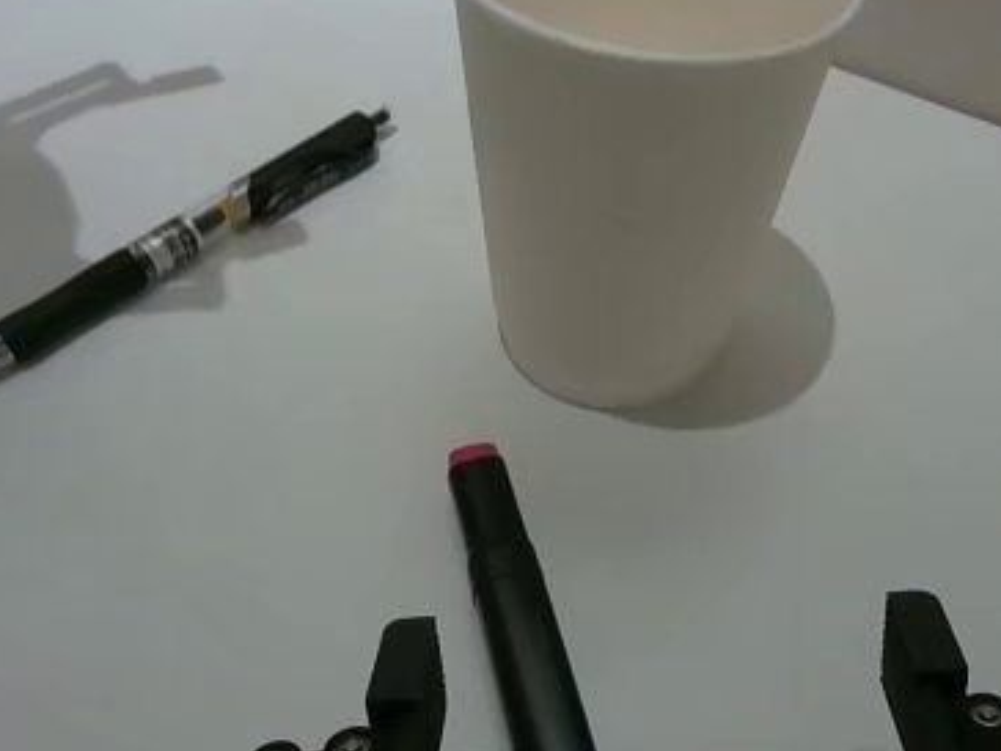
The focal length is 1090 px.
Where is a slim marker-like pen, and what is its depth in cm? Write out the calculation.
Pixel: (515, 642)
Opposite edges: (493, 672), (565, 652)
Size in pixels = sqrt((565 - 493)^2 + (672 - 652)^2) = 75 px
Actual size: about 1.5 cm
Depth = focal length * actual size / size in pixels = 1090 * 1.5 / 75 = 21.8 cm
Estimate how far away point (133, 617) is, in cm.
23.1
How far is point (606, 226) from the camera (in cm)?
22.8
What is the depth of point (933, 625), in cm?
16.2
